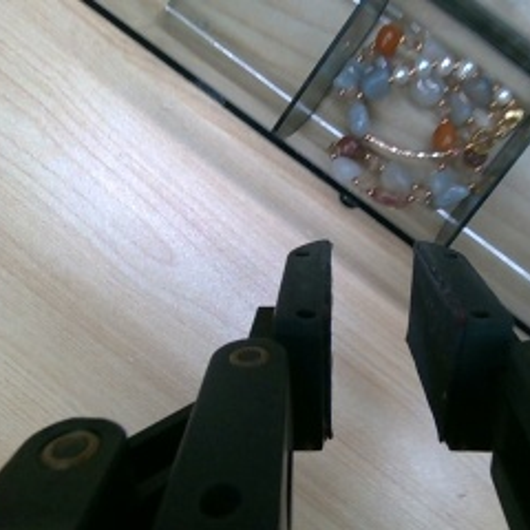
**Question:** How wide is the beaded jewellery from the gripper's point of view, in millimetres? Tell me briefly.
**Answer:** The width of the beaded jewellery is 56 mm.

**Question:** For this image, determine the depth of the beaded jewellery. Give it in millimetres. Tell me briefly.
**Answer:** From the viewpoint of this photo, the beaded jewellery is 152 mm away.

